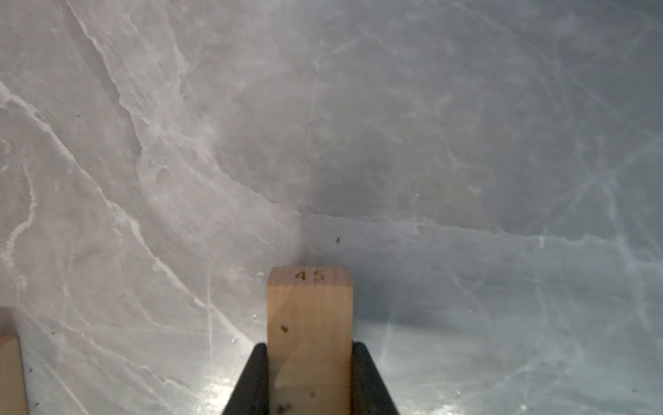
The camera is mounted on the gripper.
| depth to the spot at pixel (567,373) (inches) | 4.4 |
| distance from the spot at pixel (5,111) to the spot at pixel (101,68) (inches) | 1.8 |
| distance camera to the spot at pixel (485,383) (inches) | 4.5 |
